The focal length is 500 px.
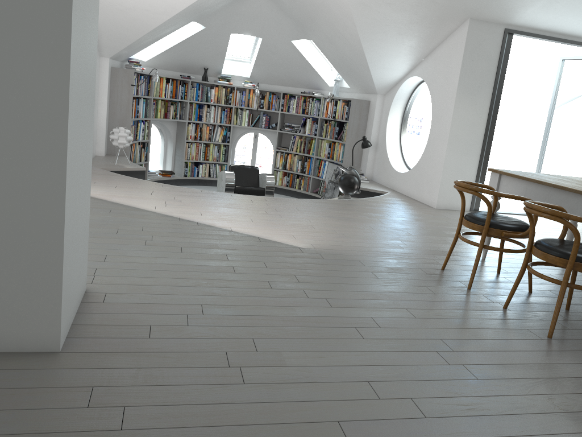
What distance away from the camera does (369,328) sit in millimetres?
2718

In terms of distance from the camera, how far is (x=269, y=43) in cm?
918

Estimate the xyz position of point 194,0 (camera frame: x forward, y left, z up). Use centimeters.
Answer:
(607, 117, 244)

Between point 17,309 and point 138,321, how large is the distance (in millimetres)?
583

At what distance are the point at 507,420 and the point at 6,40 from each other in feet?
7.86

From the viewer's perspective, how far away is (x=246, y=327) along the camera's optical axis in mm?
2551

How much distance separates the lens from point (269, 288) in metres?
3.12

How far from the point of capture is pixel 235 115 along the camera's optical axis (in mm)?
10178

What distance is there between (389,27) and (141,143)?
4.69 meters

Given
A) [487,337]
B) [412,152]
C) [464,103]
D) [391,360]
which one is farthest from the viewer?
[412,152]

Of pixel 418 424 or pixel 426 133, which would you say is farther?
pixel 426 133

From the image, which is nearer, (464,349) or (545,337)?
(464,349)

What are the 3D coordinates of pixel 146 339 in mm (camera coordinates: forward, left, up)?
(2301, 658, -623)

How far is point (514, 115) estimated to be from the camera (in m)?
20.8

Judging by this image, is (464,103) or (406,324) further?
(464,103)

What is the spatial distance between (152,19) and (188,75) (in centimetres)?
342

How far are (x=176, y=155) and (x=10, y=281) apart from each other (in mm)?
8196

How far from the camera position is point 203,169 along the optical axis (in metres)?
10.2

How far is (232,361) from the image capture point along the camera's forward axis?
2.20 meters

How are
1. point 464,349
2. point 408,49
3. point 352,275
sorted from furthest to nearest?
point 408,49 > point 352,275 > point 464,349

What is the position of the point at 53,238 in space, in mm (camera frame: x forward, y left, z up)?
(2008, 948, -138)

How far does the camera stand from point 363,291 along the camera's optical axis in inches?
129

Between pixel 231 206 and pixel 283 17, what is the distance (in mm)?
4390
